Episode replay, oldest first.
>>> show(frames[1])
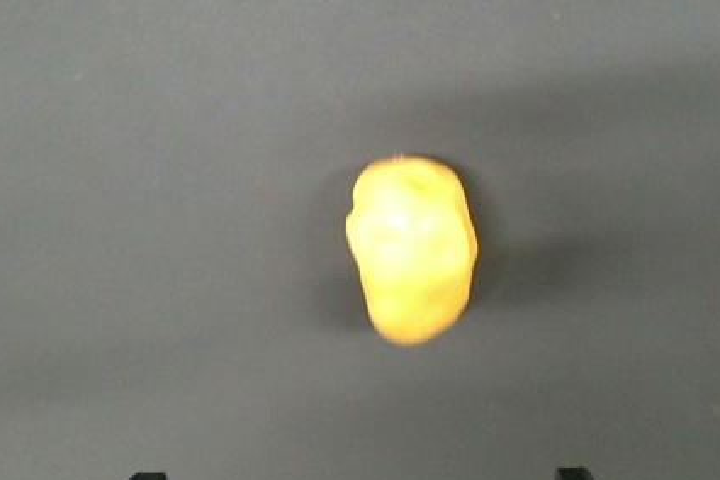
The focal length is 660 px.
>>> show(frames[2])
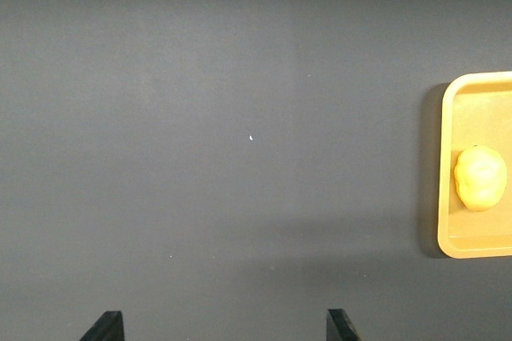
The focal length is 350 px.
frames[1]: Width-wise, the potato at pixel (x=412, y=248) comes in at 0.061 meters.
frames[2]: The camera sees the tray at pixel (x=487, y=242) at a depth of 0.520 meters.
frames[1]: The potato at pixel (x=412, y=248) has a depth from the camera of 0.307 meters.
